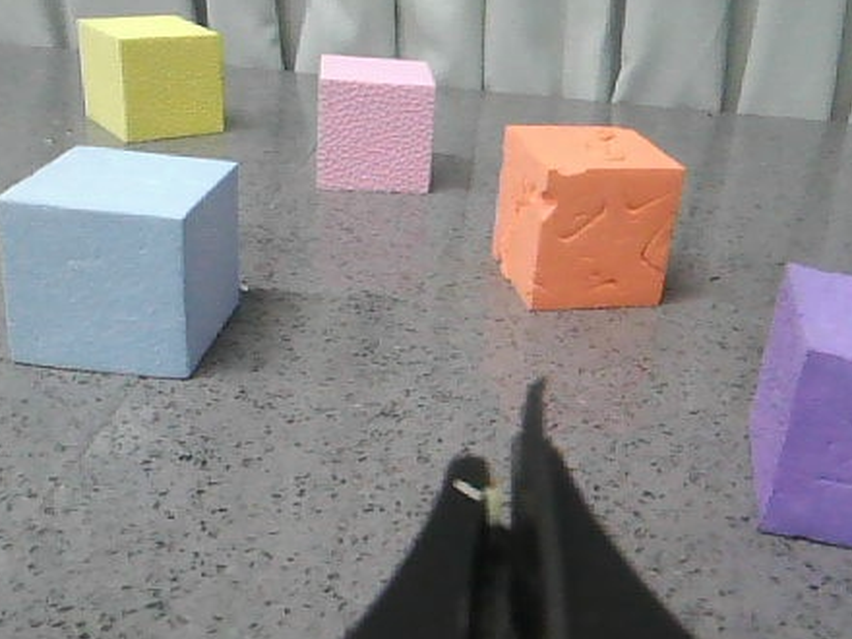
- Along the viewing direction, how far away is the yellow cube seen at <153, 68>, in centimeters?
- 54.5 centimeters
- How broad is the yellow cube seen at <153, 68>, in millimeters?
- 84 millimeters
